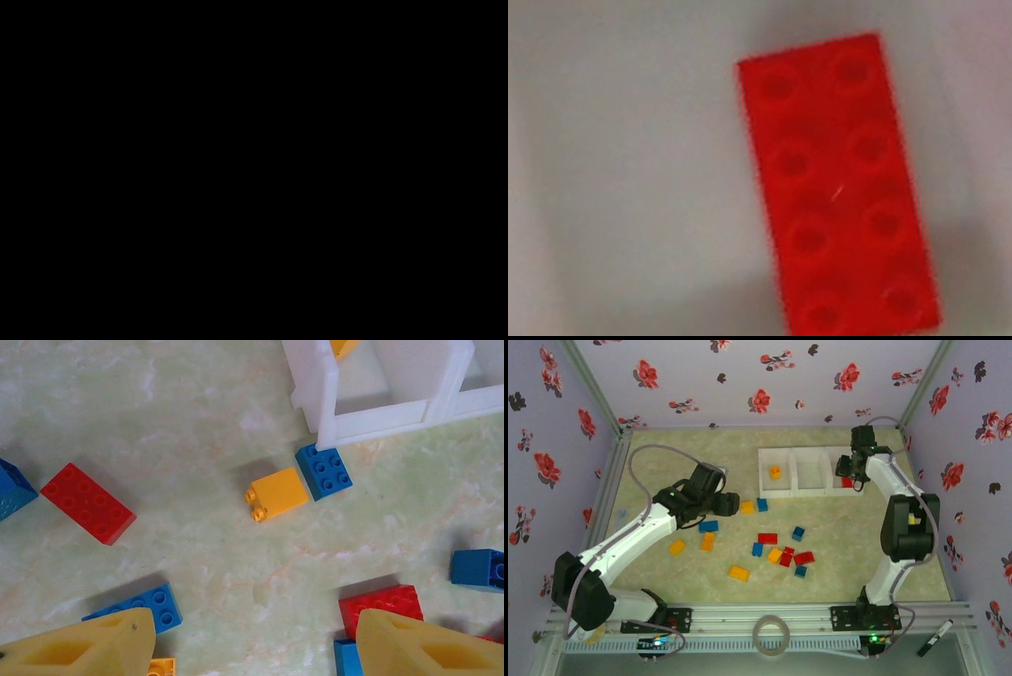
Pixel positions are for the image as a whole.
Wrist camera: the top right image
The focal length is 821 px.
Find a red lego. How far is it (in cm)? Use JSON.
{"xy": [836, 194], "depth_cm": 16.9}
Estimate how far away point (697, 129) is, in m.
0.19
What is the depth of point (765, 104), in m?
0.17
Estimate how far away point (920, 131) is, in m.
0.19
